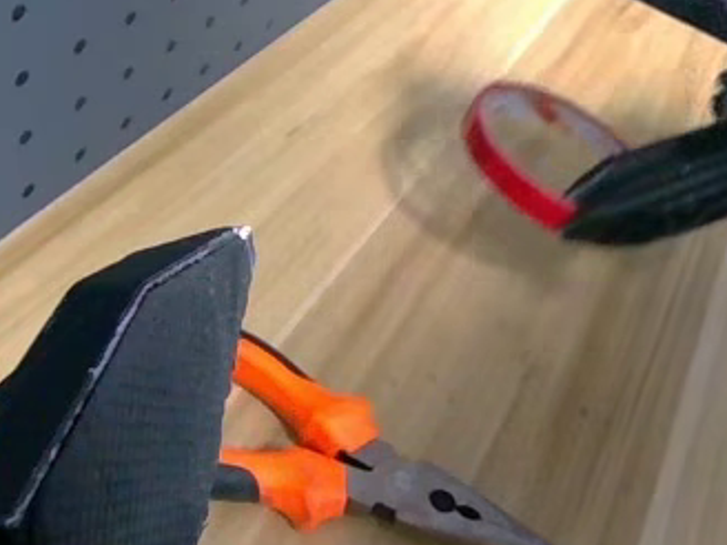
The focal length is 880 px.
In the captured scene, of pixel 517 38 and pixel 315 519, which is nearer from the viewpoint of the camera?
pixel 315 519

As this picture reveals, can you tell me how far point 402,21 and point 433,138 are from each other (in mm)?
93

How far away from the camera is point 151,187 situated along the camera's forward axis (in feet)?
1.086

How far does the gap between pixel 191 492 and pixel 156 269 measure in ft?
0.075

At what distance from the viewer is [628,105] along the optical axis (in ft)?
1.454

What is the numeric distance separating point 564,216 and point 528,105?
0.081 metres

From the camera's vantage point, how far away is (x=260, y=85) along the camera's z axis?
384 millimetres

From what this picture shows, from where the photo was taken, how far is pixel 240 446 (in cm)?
27.3

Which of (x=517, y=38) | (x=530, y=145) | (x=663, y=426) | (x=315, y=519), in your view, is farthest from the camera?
(x=517, y=38)

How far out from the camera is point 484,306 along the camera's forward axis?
327 millimetres

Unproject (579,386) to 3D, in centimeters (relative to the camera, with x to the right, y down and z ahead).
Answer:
(7.8, 4.1, 31.2)

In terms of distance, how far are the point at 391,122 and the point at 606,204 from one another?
106 millimetres

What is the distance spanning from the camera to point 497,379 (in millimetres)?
307

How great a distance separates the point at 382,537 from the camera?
0.263m

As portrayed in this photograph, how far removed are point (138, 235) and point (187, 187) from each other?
30mm

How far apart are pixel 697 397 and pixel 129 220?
0.217 metres

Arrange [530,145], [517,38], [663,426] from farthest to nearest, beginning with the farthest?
[517,38] > [530,145] > [663,426]

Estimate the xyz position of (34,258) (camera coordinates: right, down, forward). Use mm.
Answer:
(-108, -6, 302)

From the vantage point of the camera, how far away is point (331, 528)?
263 mm

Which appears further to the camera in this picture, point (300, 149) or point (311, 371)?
point (300, 149)

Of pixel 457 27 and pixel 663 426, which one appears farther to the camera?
pixel 457 27

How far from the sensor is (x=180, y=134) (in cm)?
35.4

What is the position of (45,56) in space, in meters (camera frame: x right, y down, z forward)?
(-0.099, -0.068, 0.279)
